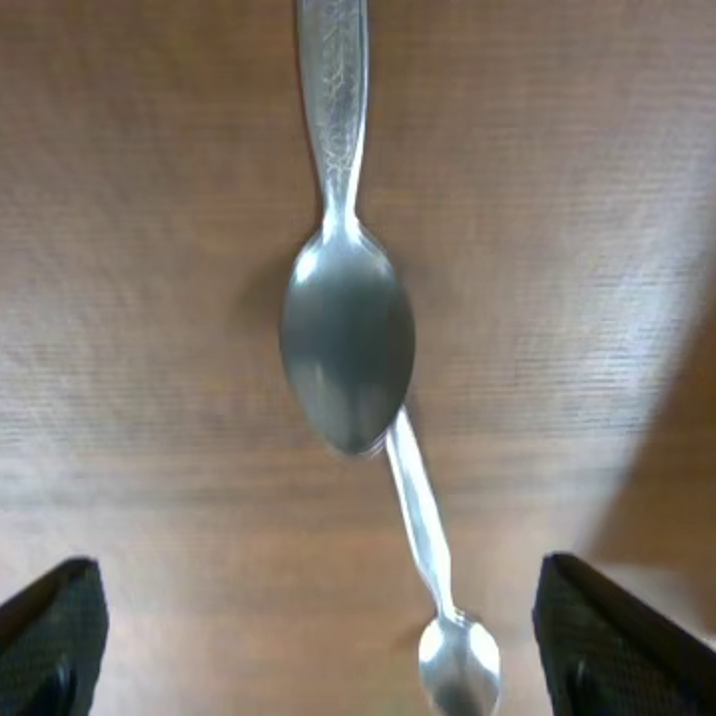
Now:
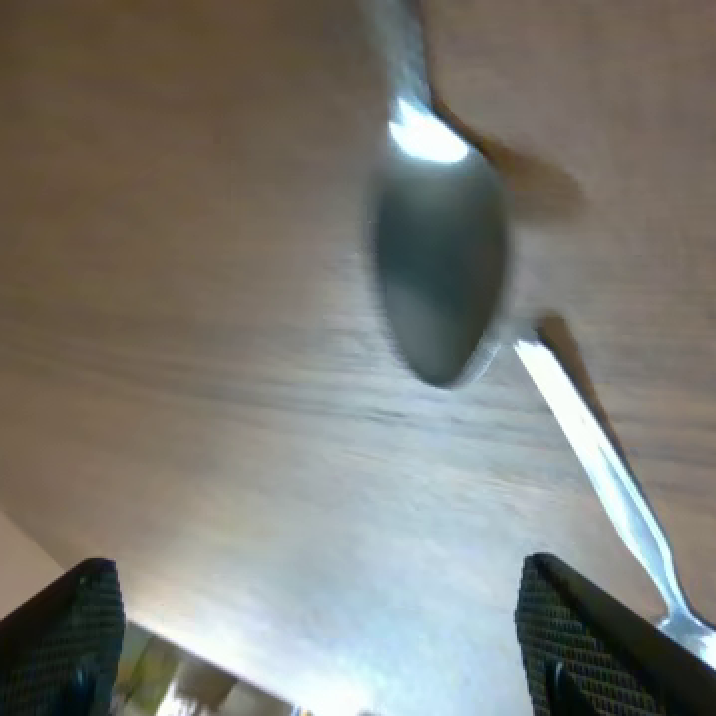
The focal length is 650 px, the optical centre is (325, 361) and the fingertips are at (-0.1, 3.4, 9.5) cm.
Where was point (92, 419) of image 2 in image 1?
out of view
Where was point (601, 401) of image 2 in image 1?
[427, 450]
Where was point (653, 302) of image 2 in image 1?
[482, 369]
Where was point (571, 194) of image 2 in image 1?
[448, 296]
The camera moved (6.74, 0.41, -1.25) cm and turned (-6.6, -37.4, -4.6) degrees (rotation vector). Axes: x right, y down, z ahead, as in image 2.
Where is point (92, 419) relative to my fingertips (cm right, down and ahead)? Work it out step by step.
Match in image 1: out of view, so can't triangulate
Depth: about 30.3 cm
Right of the camera = (x - centre x) * depth / focal length = (92 - 325) * 30.3 / 650 = -10.9 cm
Down from the camera = (y - centre y) * depth / focal length = (419 - 361) * 30.3 / 650 = 2.7 cm
Offset = (right, down, depth) - fingertips = (-10.9, 2.7, 30.3) - (-0.1, 3.4, 9.5) = (-10.8, -0.7, 20.8) cm
Between the fingers? no
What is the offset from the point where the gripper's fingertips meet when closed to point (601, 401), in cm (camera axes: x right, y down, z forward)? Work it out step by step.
Match in image 1: (427, 450)
Lens distortion: small
Corrected for the turn = (427, 450) rotated by (6.6, 37.4, 4.6) degrees = (990, 426)
Disparity in x = 990 - 601 = 389 px
Pixels from centre = 990 - 325 = 665 px
Depth = (focal length * move right - pixels from centre * move ahead) / disparity = (650 * 6.74 - 665 * (-1.25)) / 389 = (4381 - (-831.25)) / 389 = 5212.25 / 389 = 13.4 cm
Right of the camera = (x - centre x) * depth / focal length = (601 - 325) * 13.4 / 650 = 5.7 cm
Down from the camera = (y - centre y) * depth / focal length = (401 - 361) * 13.4 / 650 = 0.8 cm
Offset = (right, down, depth) - fingertips = (5.7, 0.8, 13.4) - (-0.1, 3.4, 9.5) = (5.8, -2.6, 3.9) cm
Between the fingers? no
